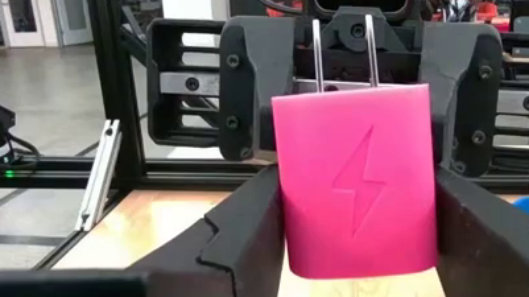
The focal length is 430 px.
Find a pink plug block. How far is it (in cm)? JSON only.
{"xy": [352, 135], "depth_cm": 8.6}
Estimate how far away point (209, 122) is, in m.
0.196
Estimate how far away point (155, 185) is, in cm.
61.3
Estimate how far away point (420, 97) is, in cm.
8.8
